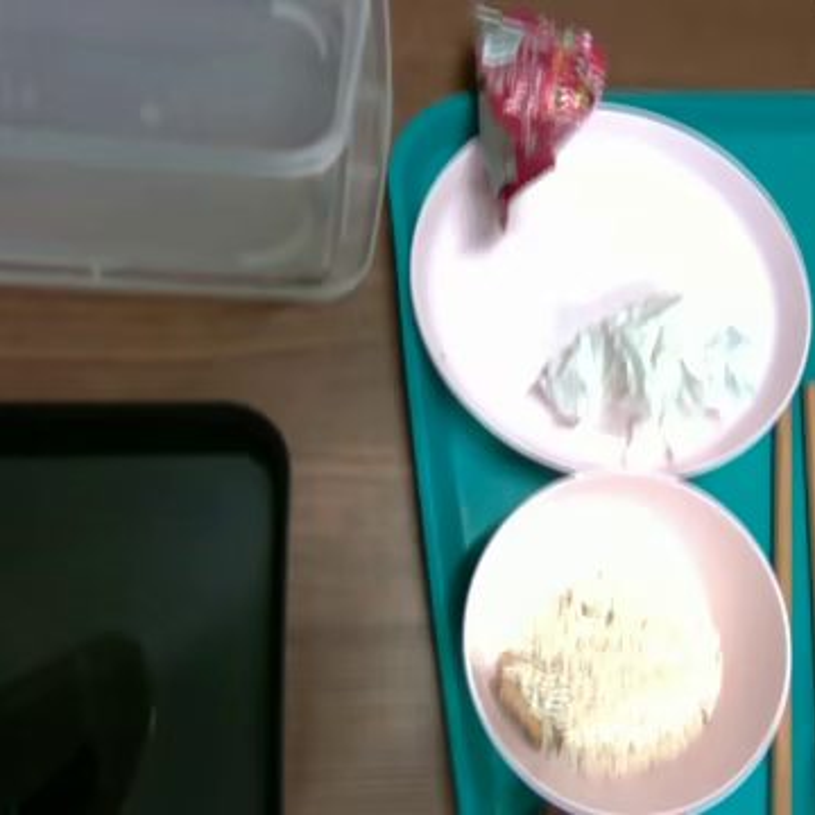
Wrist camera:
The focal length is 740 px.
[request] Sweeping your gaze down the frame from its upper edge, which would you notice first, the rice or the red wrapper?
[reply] the red wrapper
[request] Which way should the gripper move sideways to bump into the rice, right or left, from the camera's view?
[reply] right
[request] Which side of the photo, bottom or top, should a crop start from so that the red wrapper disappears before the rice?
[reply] top
